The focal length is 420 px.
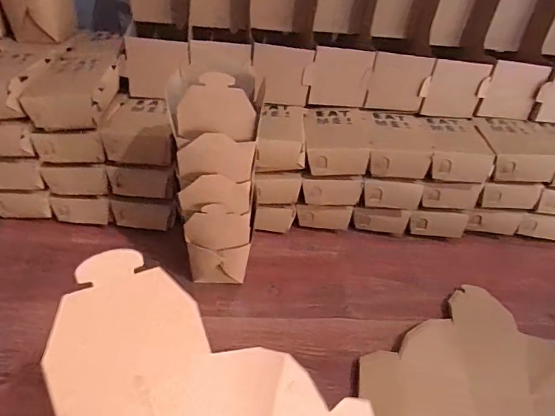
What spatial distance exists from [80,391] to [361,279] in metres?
0.480

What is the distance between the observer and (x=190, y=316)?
233mm

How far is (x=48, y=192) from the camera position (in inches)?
24.24

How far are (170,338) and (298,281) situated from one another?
39.9 cm

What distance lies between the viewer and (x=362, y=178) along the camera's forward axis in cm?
62.9

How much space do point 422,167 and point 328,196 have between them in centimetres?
14.2

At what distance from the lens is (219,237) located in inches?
19.98

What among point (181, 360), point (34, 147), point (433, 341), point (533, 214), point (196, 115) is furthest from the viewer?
point (533, 214)

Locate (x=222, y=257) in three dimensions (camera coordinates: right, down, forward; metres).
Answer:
(-0.069, 0.063, 0.534)

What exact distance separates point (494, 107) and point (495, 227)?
202 mm

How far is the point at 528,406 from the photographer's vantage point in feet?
1.507

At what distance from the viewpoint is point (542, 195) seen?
2.141ft

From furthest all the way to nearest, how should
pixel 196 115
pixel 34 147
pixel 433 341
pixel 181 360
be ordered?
pixel 34 147 > pixel 433 341 > pixel 196 115 > pixel 181 360

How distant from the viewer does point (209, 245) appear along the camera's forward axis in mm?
517

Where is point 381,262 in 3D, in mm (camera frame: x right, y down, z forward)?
(159, 83, 650)

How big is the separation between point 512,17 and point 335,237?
47.3 cm

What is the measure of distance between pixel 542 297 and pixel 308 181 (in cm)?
37.3

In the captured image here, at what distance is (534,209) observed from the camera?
0.664 meters

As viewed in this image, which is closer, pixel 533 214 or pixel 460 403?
pixel 460 403

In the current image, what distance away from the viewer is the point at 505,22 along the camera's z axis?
0.718m

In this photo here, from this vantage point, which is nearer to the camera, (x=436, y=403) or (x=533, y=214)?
(x=436, y=403)

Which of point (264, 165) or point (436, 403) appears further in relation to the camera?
point (264, 165)

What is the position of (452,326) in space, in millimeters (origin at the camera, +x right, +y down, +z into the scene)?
(219, 148, 532)
